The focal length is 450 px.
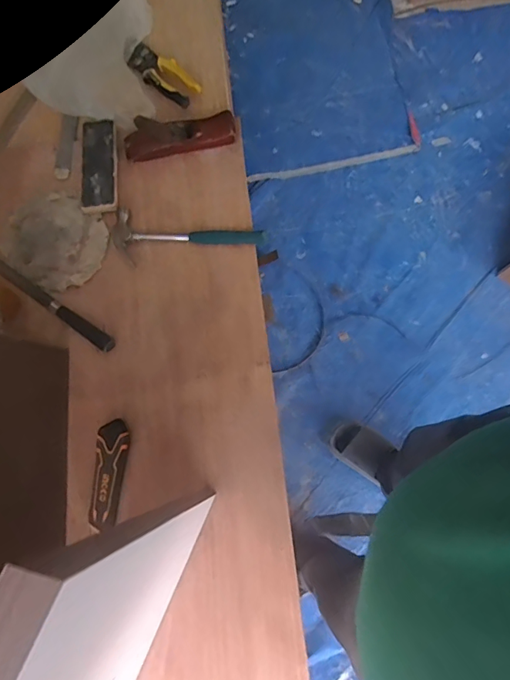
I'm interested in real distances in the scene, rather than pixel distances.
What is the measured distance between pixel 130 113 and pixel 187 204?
0.18 meters

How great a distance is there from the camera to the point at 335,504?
1209 mm

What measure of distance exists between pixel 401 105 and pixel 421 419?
102.1 centimetres

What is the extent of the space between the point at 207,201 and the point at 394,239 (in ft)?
2.59

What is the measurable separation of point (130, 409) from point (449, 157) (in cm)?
129.2

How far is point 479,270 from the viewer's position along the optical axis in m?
1.35

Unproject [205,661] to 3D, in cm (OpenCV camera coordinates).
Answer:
(-6.6, 43.4, 61.2)

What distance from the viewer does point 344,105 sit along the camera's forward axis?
1.50 m

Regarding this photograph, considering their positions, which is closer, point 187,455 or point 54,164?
point 187,455

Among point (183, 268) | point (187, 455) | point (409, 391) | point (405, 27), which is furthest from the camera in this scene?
point (405, 27)

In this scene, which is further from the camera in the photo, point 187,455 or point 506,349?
point 506,349

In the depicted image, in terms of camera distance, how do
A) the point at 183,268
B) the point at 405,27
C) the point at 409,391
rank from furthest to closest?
the point at 405,27 > the point at 409,391 > the point at 183,268

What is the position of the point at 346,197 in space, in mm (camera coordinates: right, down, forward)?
(289, -453, 1433)

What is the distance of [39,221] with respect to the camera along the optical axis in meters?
0.78

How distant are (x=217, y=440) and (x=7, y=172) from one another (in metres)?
0.61

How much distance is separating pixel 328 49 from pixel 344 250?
748mm

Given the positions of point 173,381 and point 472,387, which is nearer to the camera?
point 173,381

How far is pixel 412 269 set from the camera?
4.431 ft

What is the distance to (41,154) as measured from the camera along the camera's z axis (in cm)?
81.5

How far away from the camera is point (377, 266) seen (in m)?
1.36

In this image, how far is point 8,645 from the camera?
213mm

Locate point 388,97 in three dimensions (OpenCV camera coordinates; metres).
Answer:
(0.443, -0.803, 1.501)

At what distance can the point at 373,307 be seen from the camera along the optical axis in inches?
52.43
